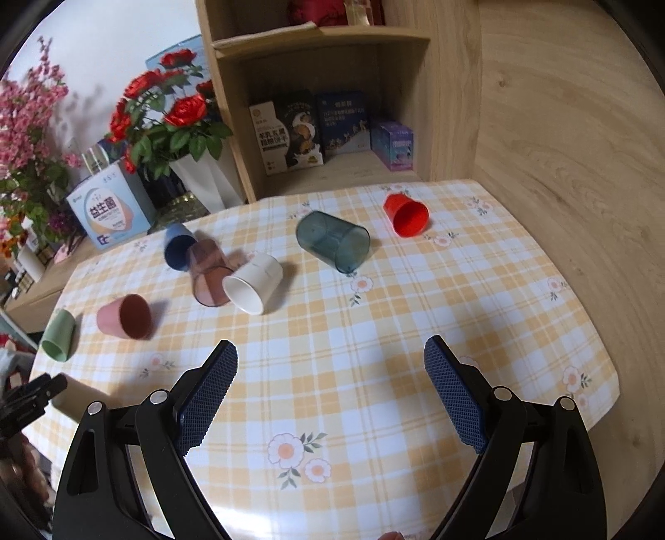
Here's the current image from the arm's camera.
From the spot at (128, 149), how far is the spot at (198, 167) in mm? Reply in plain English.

That's roughly 178mm.

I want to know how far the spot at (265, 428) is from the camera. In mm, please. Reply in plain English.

232mm, roughly.

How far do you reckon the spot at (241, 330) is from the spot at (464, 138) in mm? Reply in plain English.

About 596mm.

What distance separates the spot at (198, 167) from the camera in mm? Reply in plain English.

458mm.

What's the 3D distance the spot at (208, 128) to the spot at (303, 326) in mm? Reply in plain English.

The distance is about 391mm.

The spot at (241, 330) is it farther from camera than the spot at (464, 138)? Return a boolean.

false

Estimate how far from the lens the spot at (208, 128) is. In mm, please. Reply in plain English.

382mm.

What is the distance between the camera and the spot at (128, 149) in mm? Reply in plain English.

Roughly 369mm from the viewpoint.

